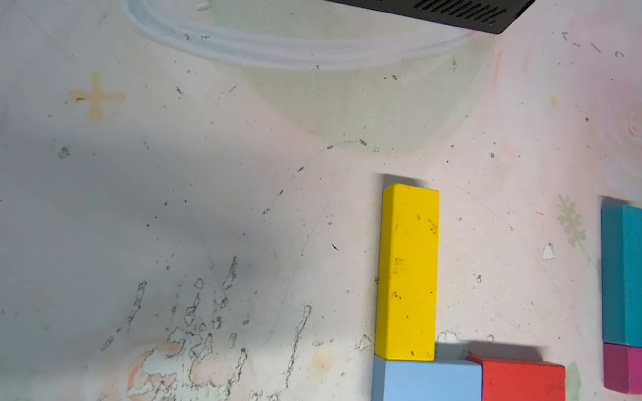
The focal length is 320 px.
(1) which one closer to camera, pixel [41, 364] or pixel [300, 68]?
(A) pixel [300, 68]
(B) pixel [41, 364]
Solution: (B) pixel [41, 364]
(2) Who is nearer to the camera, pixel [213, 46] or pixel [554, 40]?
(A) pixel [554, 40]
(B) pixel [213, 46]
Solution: (B) pixel [213, 46]
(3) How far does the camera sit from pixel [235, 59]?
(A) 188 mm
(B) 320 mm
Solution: (A) 188 mm
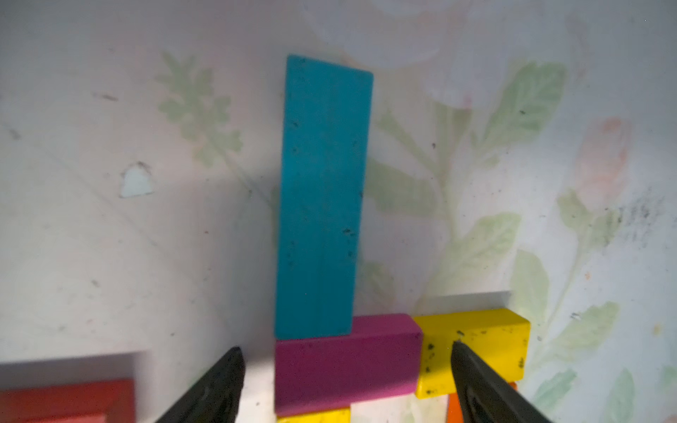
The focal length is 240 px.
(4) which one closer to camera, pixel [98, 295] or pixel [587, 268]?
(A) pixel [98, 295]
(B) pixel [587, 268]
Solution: (A) pixel [98, 295]
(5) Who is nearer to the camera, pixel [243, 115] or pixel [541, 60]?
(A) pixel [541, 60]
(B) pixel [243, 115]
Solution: (B) pixel [243, 115]
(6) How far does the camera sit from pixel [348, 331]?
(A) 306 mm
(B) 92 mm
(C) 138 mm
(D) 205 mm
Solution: (B) 92 mm
